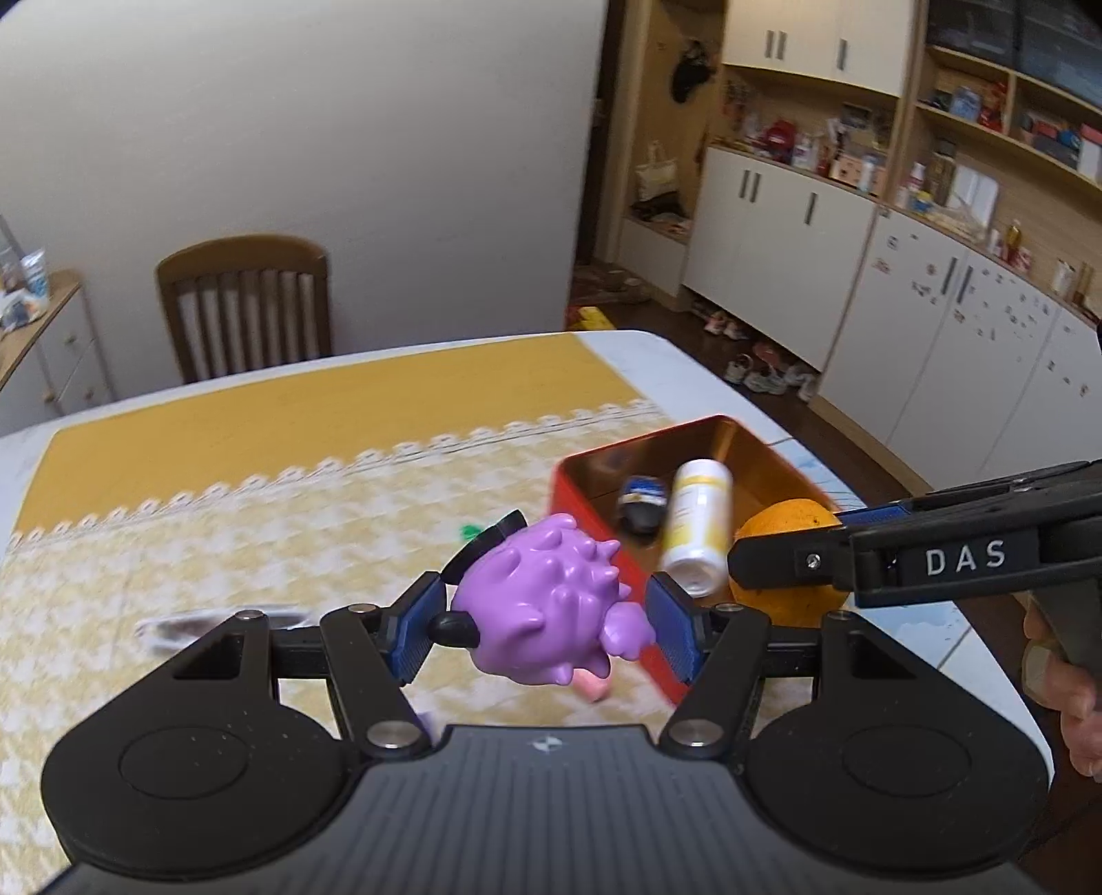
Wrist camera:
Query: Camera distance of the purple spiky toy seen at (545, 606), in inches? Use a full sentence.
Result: The purple spiky toy seen at (545, 606) has a depth from the camera of 4.9in.
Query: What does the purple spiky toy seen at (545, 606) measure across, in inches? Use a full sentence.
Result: From the image, the width of the purple spiky toy seen at (545, 606) is estimated at 1.6in.
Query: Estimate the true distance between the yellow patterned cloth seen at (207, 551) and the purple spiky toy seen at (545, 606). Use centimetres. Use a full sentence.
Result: Taking depth into account, the yellow patterned cloth seen at (207, 551) and the purple spiky toy seen at (545, 606) are 33.2cm apart.
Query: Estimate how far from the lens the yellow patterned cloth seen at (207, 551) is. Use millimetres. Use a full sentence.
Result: The yellow patterned cloth seen at (207, 551) is at a depth of 329mm.
